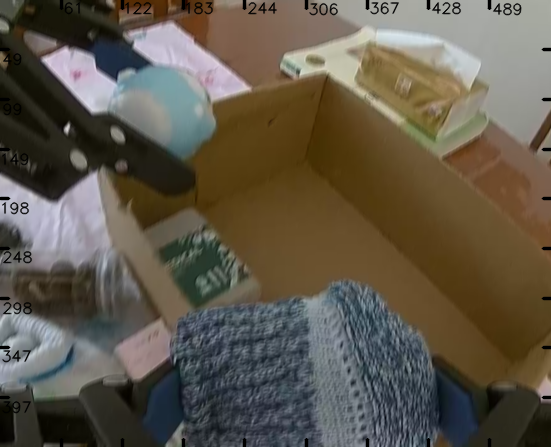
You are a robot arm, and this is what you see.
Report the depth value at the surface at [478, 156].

55 cm

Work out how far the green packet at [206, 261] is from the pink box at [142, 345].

7 cm

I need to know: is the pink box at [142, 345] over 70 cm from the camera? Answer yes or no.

No

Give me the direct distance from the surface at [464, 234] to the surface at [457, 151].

24 cm

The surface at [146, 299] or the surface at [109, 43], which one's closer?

The surface at [109, 43]

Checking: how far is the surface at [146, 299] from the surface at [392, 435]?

25 cm

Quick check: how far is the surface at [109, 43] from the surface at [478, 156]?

48 cm

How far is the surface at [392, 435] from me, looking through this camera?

10 cm

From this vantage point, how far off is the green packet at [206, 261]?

32 cm

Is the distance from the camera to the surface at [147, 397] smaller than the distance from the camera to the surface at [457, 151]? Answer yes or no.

Yes

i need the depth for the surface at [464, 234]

34 cm

